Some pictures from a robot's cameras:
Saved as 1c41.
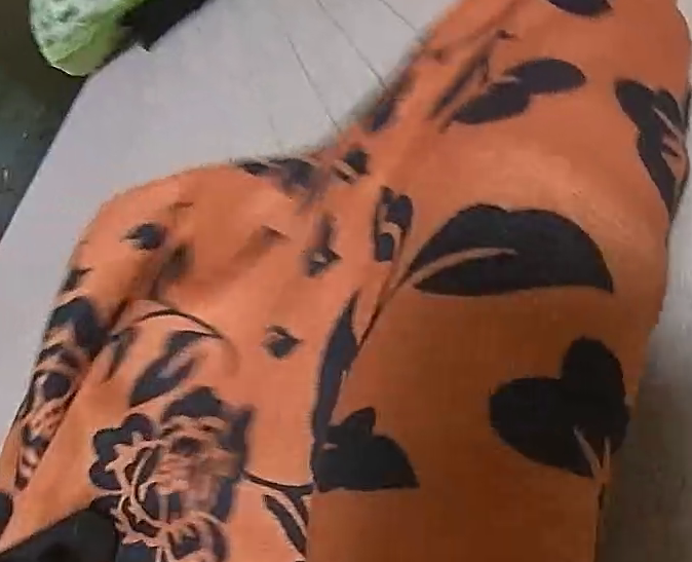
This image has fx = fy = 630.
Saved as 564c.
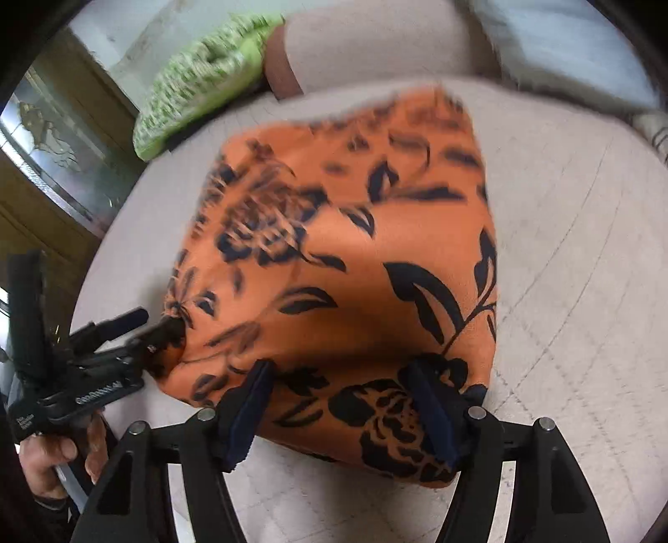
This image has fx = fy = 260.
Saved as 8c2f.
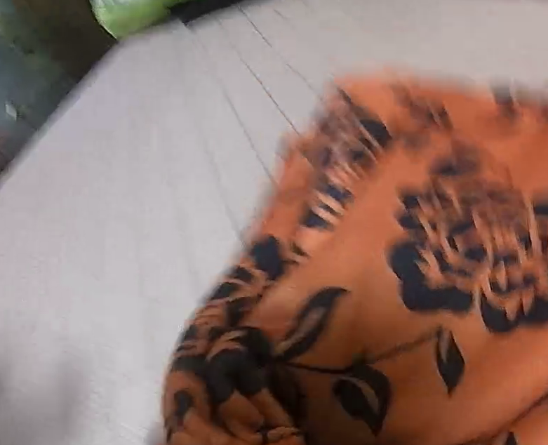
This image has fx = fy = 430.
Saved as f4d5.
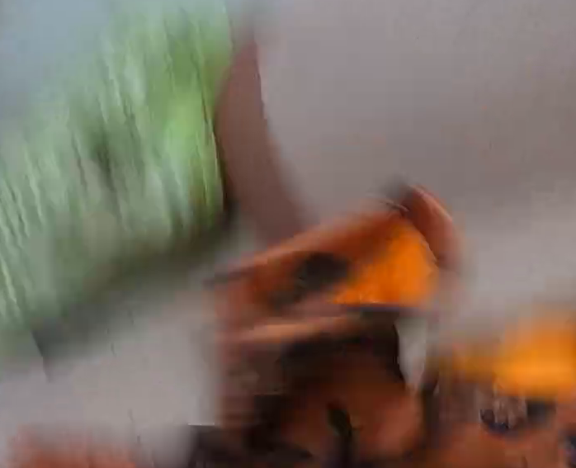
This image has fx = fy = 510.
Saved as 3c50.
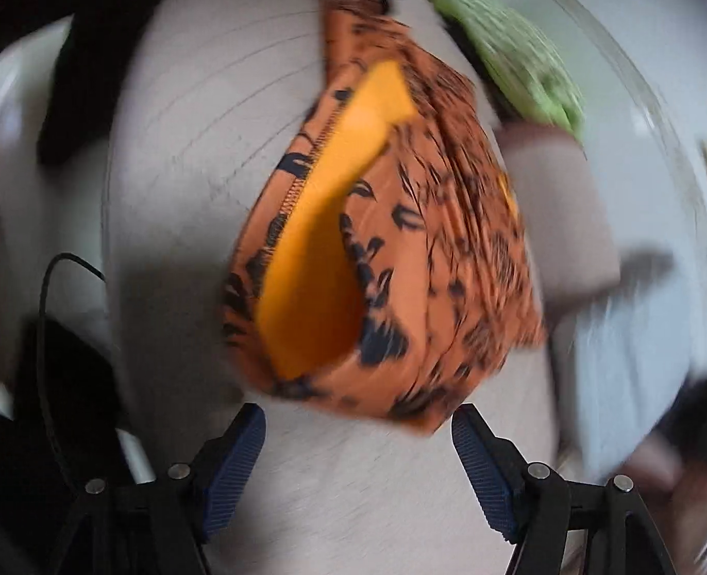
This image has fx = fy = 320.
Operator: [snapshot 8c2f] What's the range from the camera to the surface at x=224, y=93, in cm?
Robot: 45.8cm
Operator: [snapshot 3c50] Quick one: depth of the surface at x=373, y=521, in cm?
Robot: 16.8cm
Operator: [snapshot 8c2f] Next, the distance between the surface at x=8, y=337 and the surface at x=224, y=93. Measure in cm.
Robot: 32.7cm
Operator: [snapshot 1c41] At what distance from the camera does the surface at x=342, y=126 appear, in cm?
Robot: 35.3cm
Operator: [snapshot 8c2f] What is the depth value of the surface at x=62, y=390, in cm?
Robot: 26.6cm
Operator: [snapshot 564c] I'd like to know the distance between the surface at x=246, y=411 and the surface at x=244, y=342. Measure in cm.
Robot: 4.8cm
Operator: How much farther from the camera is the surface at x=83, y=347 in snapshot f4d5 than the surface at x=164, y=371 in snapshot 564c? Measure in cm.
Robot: 45.9cm
